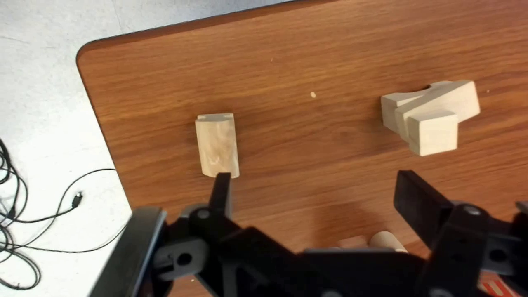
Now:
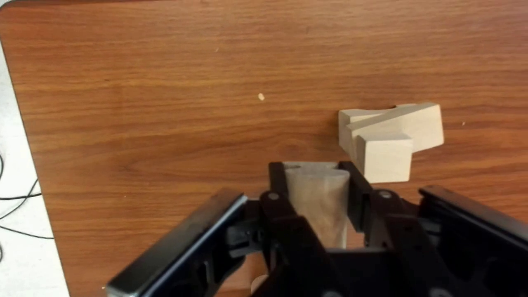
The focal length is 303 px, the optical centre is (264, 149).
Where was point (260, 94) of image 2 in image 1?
[311, 92]
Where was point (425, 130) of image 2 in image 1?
[463, 104]
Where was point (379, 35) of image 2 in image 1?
[409, 26]
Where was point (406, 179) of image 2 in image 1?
[454, 147]
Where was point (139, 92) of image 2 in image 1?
[208, 107]
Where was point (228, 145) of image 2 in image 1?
[288, 141]
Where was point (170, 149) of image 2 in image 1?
[239, 152]
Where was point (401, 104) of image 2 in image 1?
[434, 83]
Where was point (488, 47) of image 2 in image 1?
[503, 22]
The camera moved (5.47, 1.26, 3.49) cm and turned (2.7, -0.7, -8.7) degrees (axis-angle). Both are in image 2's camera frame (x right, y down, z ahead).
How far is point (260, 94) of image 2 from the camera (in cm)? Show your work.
Same point in image 1: (311, 92)
Lens distortion: small
With the camera's turn undone = (311, 92) rotated by (-2.7, 0.7, 8.7) degrees = (321, 114)
Disparity in x = 321 - 260 = 61 px
Pixels from centre = 321 - 264 = 57 px
Depth = (focal length * move right - pixels from centre * move ahead) / disparity = (303 * 5.47 - 57 * 3.49) / 61 = (1657.41 - 198.93) / 61 = 1458.48 / 61 = 23.9 cm
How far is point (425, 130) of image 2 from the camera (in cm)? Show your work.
Same point in image 1: (463, 104)
Lens distortion: small
With the camera's turn undone = (463, 104) rotated by (-2.7, 0.7, 8.7) degrees = (471, 149)
Disparity in x = 471 - 425 = 46 px
Pixels from centre = 471 - 264 = 207 px
Depth = (focal length * move right - pixels from centre * move ahead) / disparity = (303 * 5.47 - 207 * 3.49) / 46 = (1657.41 - 722.43) / 46 = 934.98 / 46 = 20.3 cm
